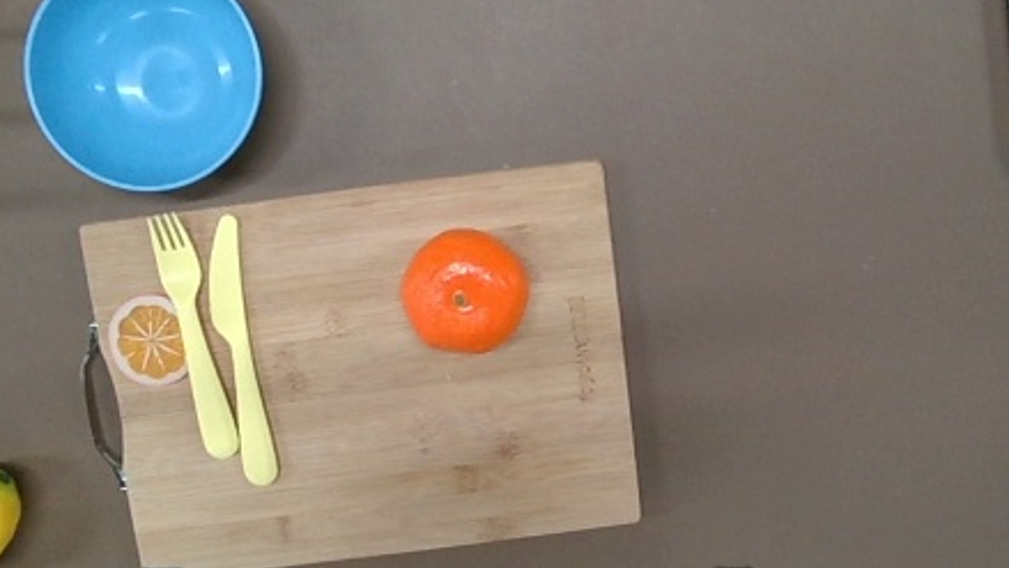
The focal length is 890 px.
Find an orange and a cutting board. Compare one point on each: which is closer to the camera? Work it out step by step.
Orange: at (467, 288), depth ≈ 50.4 cm
Cutting board: at (412, 447), depth ≈ 57.4 cm
Compare the depths: 50.4 < 57.4
Answer: orange
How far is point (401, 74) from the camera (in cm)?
56.3
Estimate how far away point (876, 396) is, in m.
0.59
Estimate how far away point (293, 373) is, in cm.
56.7
